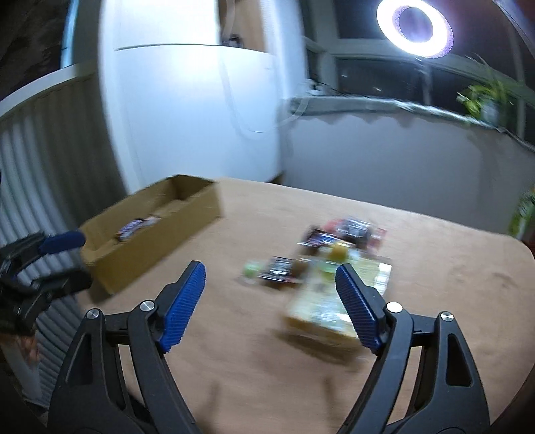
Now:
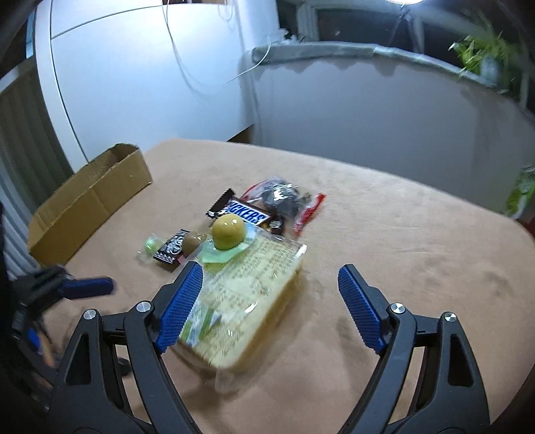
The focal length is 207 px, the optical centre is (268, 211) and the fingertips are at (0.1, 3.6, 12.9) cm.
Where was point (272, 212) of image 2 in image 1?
[353, 241]
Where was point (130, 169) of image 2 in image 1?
[210, 200]
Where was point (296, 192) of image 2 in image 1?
[369, 227]
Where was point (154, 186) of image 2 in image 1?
[229, 219]
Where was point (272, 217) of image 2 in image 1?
[356, 245]
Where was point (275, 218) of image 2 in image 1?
[358, 246]
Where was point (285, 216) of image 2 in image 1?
[362, 244]
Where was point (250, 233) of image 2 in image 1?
[352, 254]
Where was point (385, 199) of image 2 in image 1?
[421, 232]
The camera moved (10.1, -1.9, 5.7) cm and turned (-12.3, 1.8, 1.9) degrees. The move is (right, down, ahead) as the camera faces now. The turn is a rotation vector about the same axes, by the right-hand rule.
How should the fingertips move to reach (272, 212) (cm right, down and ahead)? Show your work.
Same point in image 1: (353, 241)
Lens distortion: too large to triangulate
Depth ~ 20.0 cm
Right of the camera = (x - centre x) * depth / focal length = (272 - 268) * 20.0 / 207 = 0.4 cm
Down from the camera = (y - centre y) * depth / focal length = (212 - 211) * 20.0 / 207 = 0.1 cm
From the fingertips = (right, down, depth) - fingertips = (0.4, 0.1, 20.0) - (0.1, 3.6, 12.9) = (0.3, -3.5, 7.1) cm
Between the fingers? no
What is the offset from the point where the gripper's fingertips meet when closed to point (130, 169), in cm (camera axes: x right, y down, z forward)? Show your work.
Same point in image 1: (210, 200)
Lens distortion: too large to triangulate
Depth ~ 25.9 cm
Right of the camera ~ -21.1 cm
Down from the camera ~ -6.5 cm
From the fingertips = (right, down, depth) - fingertips = (-21.1, -6.5, 25.9) - (0.1, 3.6, 12.9) = (-21.2, -10.1, 13.0) cm
Between the fingers? no
